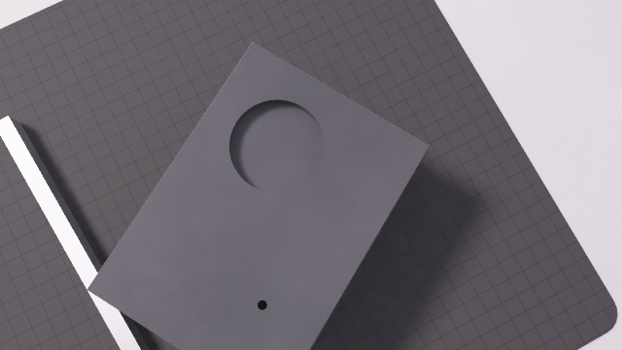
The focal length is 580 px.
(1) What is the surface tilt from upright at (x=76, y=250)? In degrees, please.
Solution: 89
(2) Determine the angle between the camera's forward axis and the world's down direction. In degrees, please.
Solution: 10
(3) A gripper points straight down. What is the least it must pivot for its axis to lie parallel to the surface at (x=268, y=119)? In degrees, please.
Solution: 90
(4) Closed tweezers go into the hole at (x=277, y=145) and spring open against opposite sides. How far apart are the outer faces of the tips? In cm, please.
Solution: 5
